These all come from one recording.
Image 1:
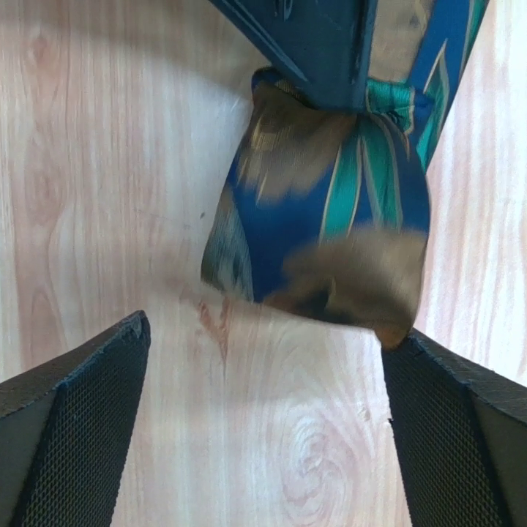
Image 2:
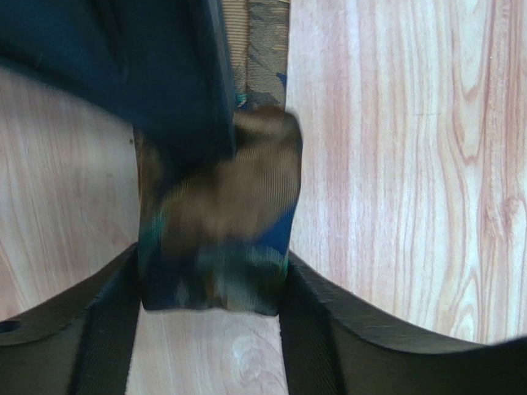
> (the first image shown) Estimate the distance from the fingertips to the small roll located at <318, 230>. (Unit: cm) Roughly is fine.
Estimated at 5 cm.
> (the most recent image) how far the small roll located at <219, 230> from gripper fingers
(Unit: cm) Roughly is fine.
About 4 cm straight-line.
